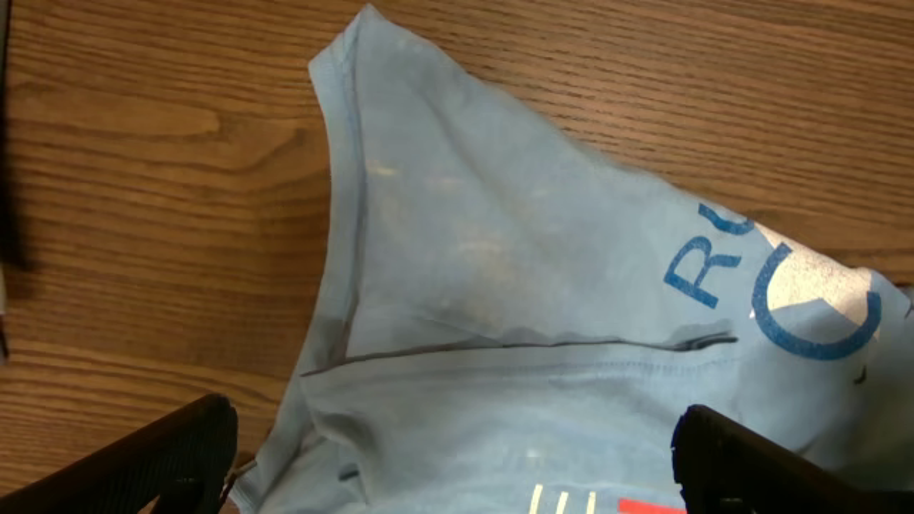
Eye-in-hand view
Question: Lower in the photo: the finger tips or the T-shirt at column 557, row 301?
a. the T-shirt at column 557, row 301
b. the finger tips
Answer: b

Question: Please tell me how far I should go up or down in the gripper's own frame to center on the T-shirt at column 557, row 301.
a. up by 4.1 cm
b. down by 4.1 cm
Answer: b

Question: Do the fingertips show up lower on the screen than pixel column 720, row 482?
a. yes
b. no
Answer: b

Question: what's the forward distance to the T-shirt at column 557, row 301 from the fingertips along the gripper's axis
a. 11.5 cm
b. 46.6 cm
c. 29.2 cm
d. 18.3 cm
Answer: a

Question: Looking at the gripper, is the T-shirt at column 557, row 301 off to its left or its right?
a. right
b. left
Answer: a

